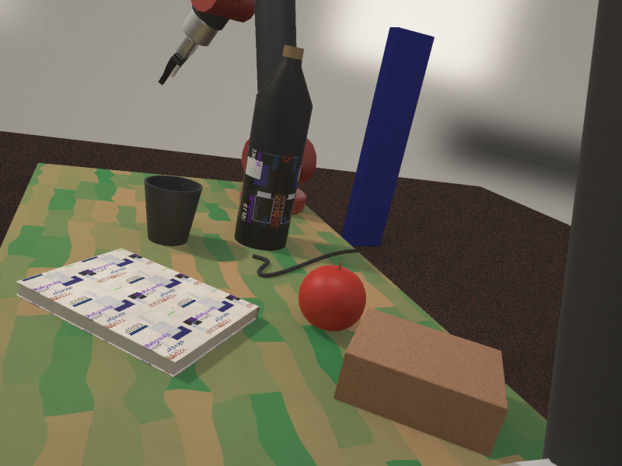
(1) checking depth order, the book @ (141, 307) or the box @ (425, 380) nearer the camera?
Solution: The box
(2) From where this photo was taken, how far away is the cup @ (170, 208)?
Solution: 69.5cm
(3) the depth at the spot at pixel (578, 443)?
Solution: 17.7cm
